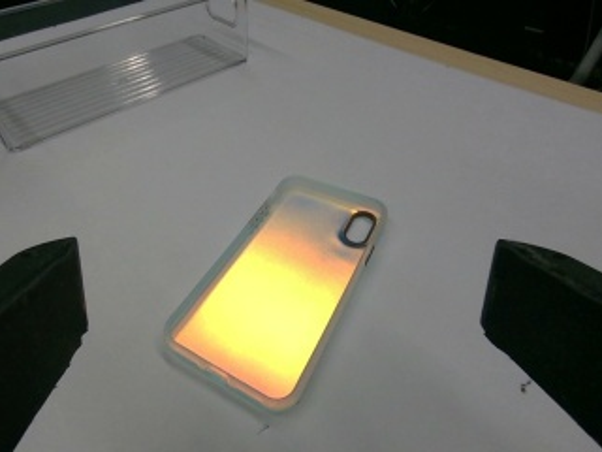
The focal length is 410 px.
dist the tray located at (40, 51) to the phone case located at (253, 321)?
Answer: approximately 25.3 cm
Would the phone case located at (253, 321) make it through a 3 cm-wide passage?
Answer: no
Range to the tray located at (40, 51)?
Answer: approximately 30.2 cm
